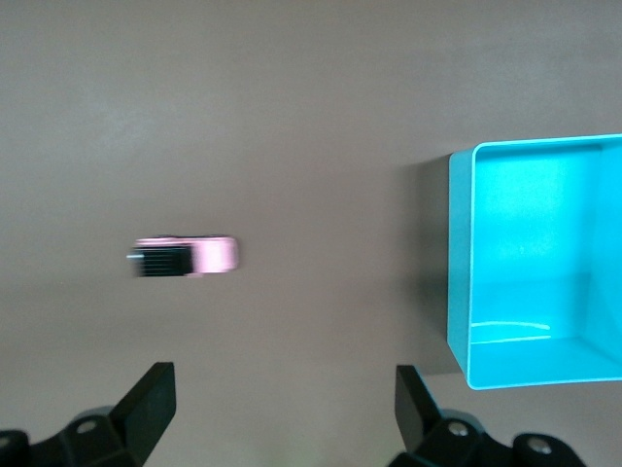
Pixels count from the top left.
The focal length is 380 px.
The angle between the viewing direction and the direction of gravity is 12 deg.
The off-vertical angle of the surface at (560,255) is 90 deg.
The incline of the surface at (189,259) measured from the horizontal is 7 deg.
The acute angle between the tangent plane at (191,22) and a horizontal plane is 0 deg.
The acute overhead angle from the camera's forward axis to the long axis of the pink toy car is 86 deg.
